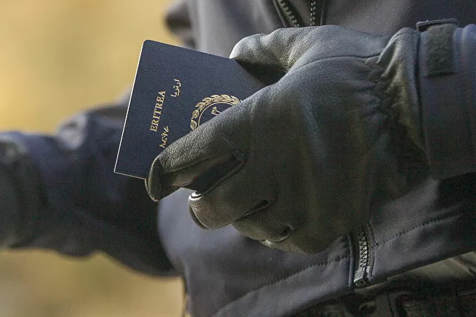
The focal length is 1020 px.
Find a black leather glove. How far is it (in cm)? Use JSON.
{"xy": [305, 139], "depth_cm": 57.7}
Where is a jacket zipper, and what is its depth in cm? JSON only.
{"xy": [362, 257], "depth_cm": 64.7}
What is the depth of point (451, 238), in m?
0.604
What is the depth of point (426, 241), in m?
0.615
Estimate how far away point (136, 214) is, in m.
0.968
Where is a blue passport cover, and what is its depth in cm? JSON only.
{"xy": [176, 100], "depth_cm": 63.8}
